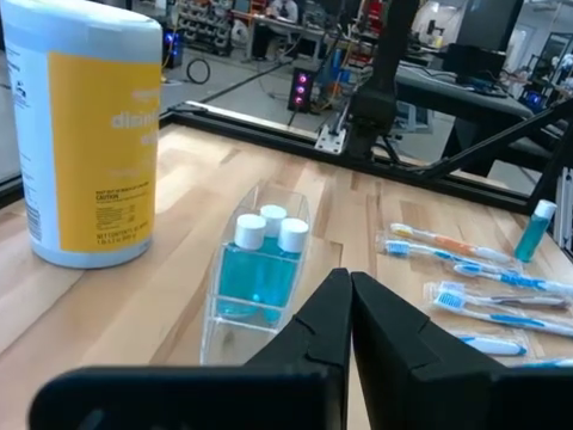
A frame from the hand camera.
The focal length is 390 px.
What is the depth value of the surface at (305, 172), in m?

About 0.529 meters

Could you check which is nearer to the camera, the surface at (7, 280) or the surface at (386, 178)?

The surface at (7, 280)

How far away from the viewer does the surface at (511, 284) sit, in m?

About 0.408 meters

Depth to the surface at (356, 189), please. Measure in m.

About 0.516 meters

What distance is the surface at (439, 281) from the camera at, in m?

About 0.379 meters

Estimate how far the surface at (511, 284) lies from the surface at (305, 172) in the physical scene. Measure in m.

About 0.288 meters

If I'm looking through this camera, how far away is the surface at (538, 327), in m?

About 0.346 meters

